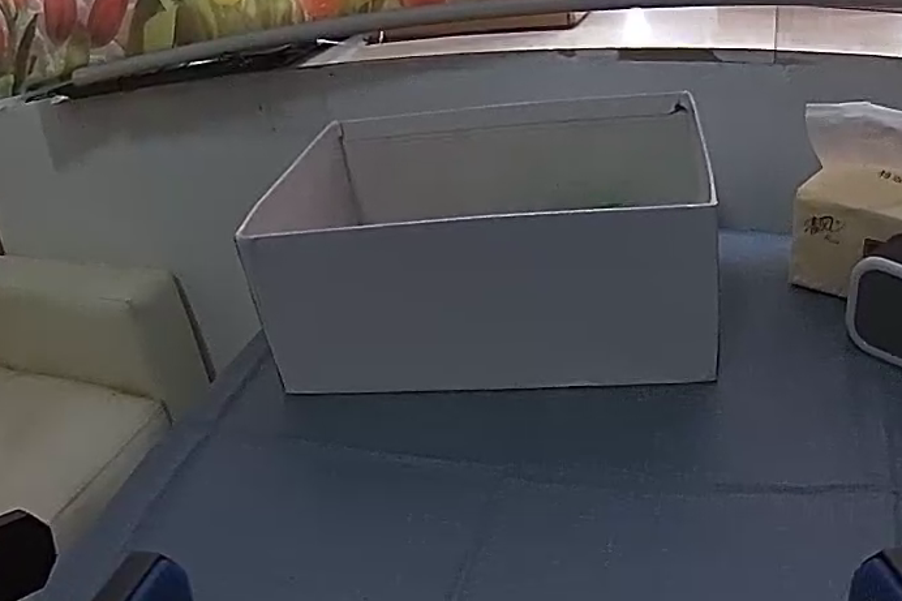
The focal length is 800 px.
The box at (x=509, y=243) has a width of twenty-eight centimetres.
The camera depth at the box at (x=509, y=243) is forty-four centimetres.
